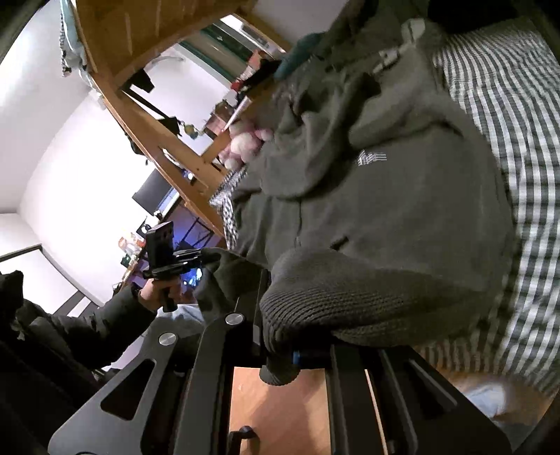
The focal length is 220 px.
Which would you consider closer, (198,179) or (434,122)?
(434,122)

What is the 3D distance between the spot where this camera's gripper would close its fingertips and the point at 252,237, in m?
0.381

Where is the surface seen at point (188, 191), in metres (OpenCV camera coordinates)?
(-0.372, -0.149, 0.811)

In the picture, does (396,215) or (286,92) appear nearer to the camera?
(396,215)

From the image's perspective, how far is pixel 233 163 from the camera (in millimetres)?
984

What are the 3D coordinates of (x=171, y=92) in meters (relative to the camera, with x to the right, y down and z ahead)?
(-1.328, -1.666, 2.001)

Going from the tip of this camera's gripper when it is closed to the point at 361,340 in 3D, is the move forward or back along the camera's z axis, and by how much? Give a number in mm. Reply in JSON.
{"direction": "back", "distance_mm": 70}

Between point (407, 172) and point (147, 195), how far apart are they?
2.211 metres

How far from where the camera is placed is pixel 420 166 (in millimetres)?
160

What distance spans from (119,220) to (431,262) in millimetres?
2561

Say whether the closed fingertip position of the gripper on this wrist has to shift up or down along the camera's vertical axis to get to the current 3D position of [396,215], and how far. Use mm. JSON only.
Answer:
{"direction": "up", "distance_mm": 48}

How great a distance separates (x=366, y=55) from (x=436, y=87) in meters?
0.435

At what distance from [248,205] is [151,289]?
0.321 metres

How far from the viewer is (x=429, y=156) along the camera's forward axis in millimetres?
152

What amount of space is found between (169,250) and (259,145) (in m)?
0.727

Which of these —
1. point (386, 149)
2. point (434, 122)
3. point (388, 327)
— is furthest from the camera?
point (386, 149)

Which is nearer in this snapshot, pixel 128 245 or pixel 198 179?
pixel 198 179

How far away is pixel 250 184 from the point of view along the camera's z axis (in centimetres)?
55.2

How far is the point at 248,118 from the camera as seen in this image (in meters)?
1.032

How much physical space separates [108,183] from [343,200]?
8.329 ft

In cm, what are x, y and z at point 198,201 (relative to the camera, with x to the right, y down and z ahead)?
(-33.2, -11.0, 83.0)

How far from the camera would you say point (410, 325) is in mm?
58

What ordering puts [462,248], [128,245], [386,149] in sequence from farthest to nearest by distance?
1. [128,245]
2. [386,149]
3. [462,248]

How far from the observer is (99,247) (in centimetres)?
181.4

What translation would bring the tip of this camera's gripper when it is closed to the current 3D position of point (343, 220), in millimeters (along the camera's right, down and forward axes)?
(75, -45, 115)

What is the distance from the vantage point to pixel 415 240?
0.504ft

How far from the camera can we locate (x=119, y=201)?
6.090 ft
